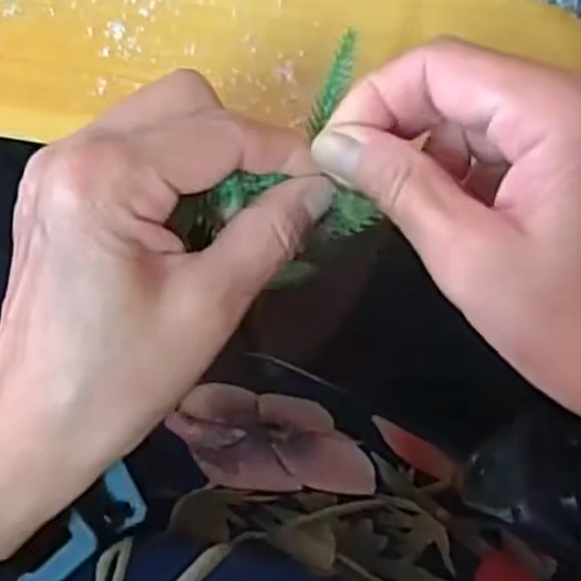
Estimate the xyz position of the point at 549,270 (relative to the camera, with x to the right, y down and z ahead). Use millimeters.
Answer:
(61, -5, 186)

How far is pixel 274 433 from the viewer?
1.124ft

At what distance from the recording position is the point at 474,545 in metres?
0.31

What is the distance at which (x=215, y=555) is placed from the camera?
25.8 centimetres

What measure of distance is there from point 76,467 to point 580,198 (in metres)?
0.15

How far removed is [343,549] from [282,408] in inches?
3.95

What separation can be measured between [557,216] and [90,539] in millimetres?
181

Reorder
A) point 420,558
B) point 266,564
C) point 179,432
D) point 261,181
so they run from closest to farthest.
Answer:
point 261,181
point 266,564
point 420,558
point 179,432

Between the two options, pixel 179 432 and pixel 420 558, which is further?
pixel 179 432

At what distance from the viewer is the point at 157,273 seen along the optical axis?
0.21 metres

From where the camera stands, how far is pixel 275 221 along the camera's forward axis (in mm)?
222

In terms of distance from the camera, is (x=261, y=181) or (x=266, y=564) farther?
(x=266, y=564)

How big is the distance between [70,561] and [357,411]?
170 mm

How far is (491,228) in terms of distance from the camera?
7.68 inches

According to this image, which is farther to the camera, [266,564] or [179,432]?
[179,432]

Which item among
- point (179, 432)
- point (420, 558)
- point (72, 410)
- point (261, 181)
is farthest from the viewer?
point (179, 432)

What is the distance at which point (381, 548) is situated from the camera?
0.958 feet

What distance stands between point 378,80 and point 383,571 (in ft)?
0.56

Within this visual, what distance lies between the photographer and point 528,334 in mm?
194

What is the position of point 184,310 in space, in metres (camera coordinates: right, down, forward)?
(-0.029, 0.005, 0.203)

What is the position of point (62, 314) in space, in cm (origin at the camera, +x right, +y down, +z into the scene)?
(-6.0, 0.6, 19.6)

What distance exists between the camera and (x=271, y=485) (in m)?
0.33

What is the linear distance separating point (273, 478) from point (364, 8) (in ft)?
0.68
